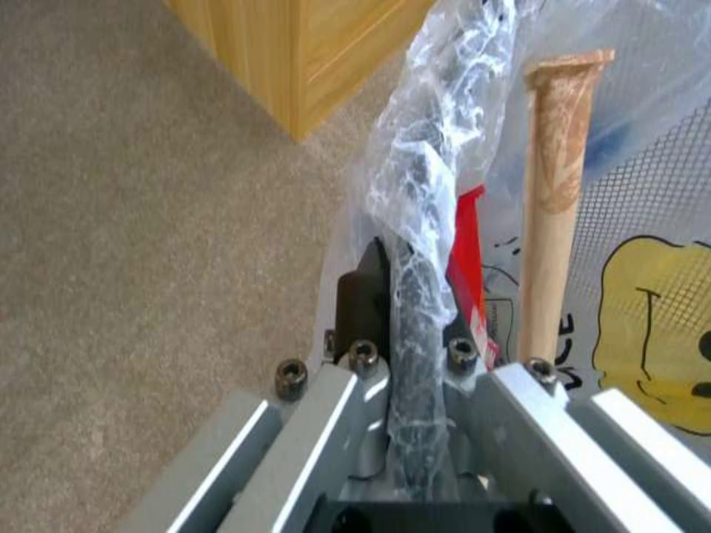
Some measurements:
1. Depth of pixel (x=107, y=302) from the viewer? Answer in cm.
46.0
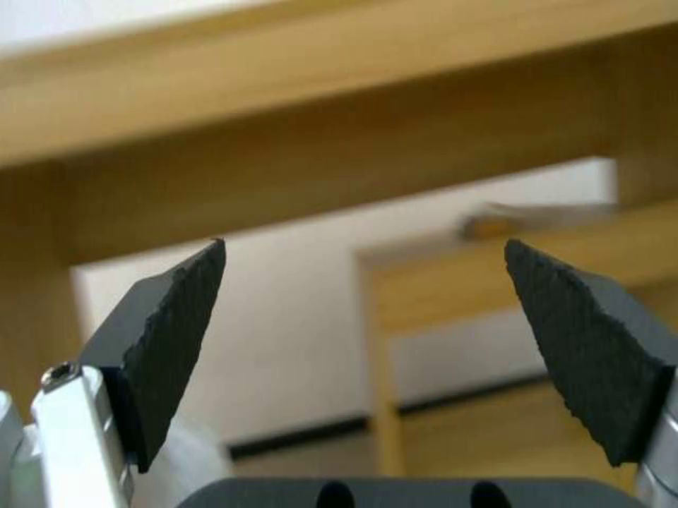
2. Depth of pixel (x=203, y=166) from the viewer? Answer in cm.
76.1
